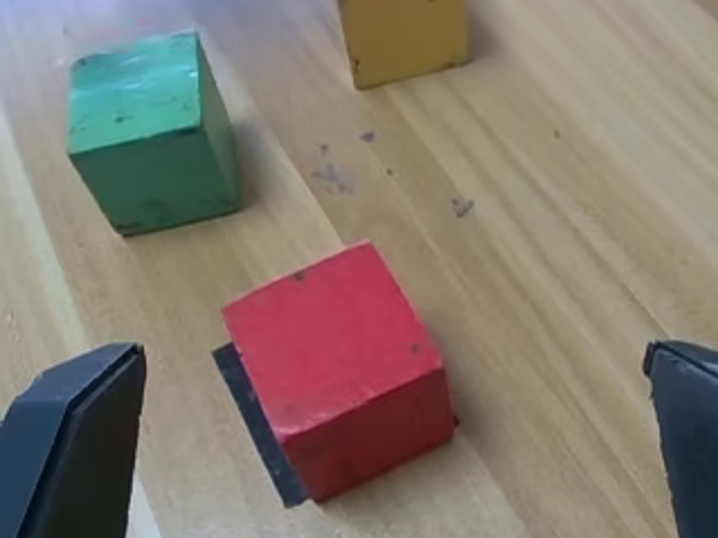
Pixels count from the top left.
Q: Moving the red block at pixel column 343, row 363 toward the green block at pixel column 151, row 140: is that a move to the left or to the right in this view?
A: Left.
Q: Is the red block at pixel column 343, row 363 too wide to fit in the gripper, which opens to 2 cm? True or false?
A: True.
Q: To get to the green block at pixel column 151, row 140, what vertical direction in the photo does the red block at pixel column 343, row 363 need to move in?
A: Up.
